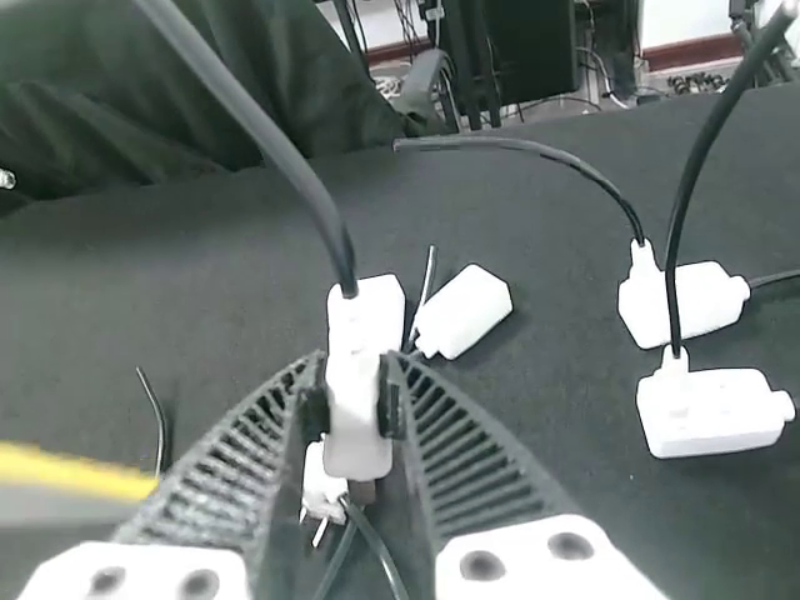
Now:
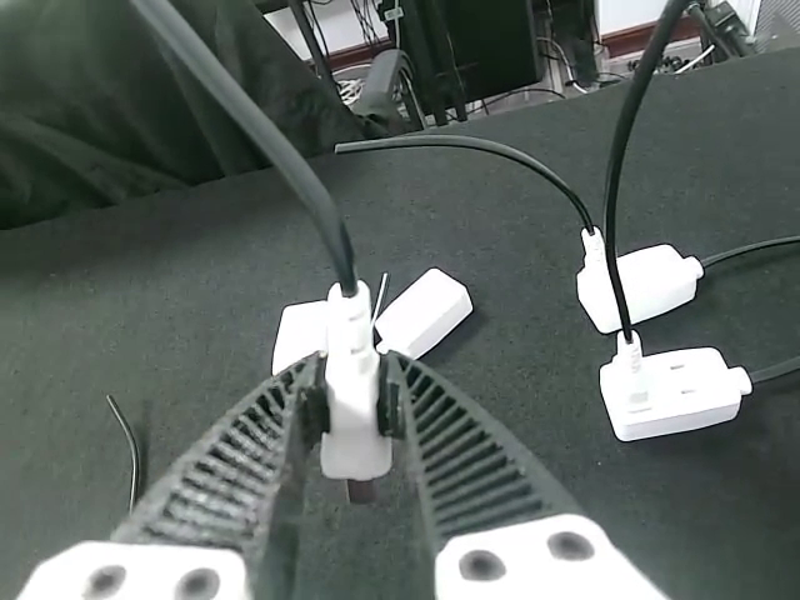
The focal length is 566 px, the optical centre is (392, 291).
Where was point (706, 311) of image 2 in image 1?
[749, 335]
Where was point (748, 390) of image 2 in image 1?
[791, 416]
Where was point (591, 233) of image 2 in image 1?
[641, 244]
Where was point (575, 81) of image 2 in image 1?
[612, 93]
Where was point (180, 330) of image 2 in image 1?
[213, 311]
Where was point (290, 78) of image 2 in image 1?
[339, 70]
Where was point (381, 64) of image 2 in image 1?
[422, 63]
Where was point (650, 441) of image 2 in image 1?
[686, 460]
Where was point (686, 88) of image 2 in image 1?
[739, 106]
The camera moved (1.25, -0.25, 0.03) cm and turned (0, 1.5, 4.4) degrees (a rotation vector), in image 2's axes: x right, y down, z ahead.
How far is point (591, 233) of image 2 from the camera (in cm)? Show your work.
Match in image 1: (641, 244)
Lens distortion: small
Without the rotation = (641, 244) rotated by (0, -1.5, -4.4) degrees = (619, 226)
Disparity in x = 619 − 591 = 28 px
Pixels from centre = 619 − 392 = 227 px
Depth = (focal length × move right − pixels from centre × move ahead) ÷ disparity = (566 × 1.25 − 227 × 0.03) ÷ 28 = (707.5 − 6.81) ÷ 28 = 700.69 ÷ 28 = 25.0 cm
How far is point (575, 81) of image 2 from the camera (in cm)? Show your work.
Match in image 1: (612, 93)
Lens distortion: small
Without the rotation = (612, 93) rotated by (0, -1.5, -4.4) degrees = (580, 79)
Disparity in x = 580 − 575 = 5 px, too small to triangulate
Depth ≈ 129.0 cm
